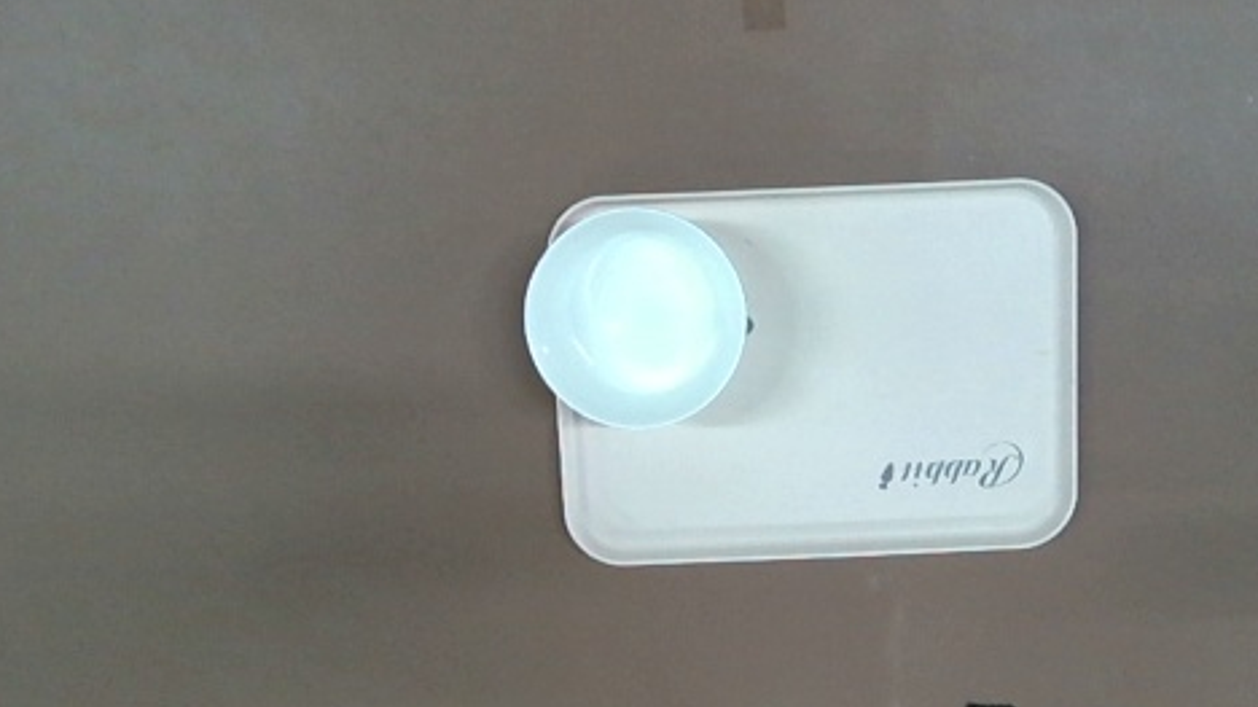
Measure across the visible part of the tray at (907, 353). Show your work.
Real span ≈ 21.8 cm
Edge pixels: (811, 190), (825, 556)
Span in the image = √((825 - 811)² + (556 - 190)²) = 366 px
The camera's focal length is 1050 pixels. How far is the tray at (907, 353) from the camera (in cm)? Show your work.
Distance from the camera = focal length × real span / span in the image = 1050 × 21.8 / 366 = 62.5 cm
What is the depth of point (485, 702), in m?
0.641
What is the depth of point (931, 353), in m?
0.615
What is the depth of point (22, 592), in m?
0.632
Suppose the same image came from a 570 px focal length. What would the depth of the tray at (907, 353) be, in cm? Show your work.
Distance from the camera = focal length × real span / span in the image = 570 × 21.8 / 366 = 34.0 cm
